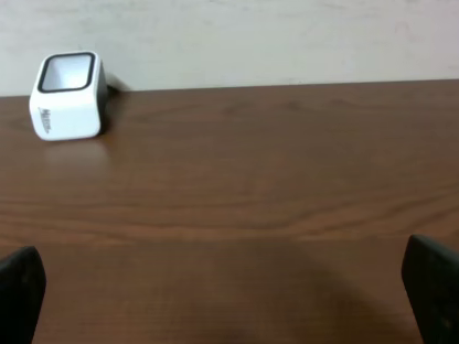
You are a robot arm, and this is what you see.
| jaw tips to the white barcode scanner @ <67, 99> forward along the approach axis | 14.6 in |
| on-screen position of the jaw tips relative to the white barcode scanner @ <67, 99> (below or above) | below |
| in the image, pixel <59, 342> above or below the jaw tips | below |
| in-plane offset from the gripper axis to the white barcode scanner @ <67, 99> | 7.6 in to the left, 2.7 in down |
